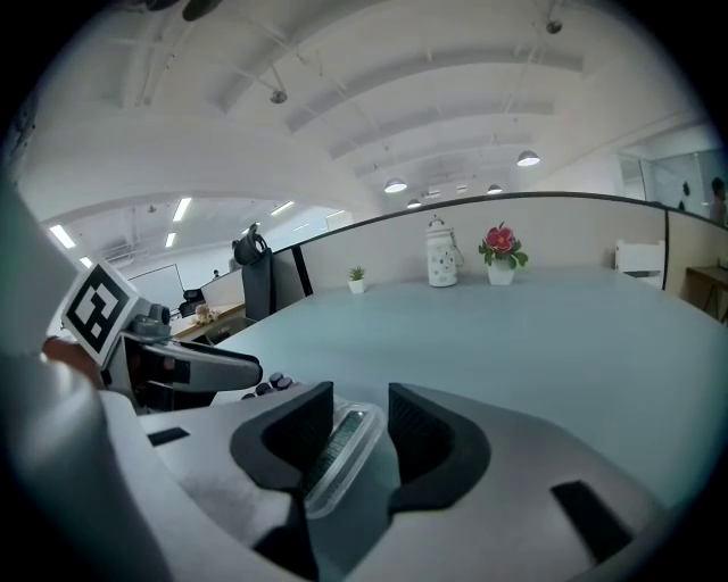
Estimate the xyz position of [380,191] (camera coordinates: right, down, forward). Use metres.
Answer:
(0.590, -3.783, 5.606)

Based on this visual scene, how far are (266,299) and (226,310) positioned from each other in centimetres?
47.1

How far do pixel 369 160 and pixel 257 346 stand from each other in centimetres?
530.8

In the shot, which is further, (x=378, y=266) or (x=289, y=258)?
(x=289, y=258)

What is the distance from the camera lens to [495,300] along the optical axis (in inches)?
12.09

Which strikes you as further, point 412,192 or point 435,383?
point 412,192

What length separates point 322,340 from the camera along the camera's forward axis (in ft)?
1.070

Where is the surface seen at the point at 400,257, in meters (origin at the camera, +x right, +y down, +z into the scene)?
(0.135, -0.142, 0.609)

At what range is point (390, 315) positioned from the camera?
367 millimetres

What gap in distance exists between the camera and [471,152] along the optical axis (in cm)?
363.3

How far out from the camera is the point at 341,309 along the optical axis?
1.536 feet

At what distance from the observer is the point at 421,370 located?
7.77 inches

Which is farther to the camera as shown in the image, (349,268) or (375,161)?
(375,161)

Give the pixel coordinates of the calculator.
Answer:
[336, 445]

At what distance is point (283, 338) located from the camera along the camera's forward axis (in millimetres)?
371

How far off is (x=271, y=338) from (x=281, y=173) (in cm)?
335.1

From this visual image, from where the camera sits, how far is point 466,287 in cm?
41.5

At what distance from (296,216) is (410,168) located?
4.130 m
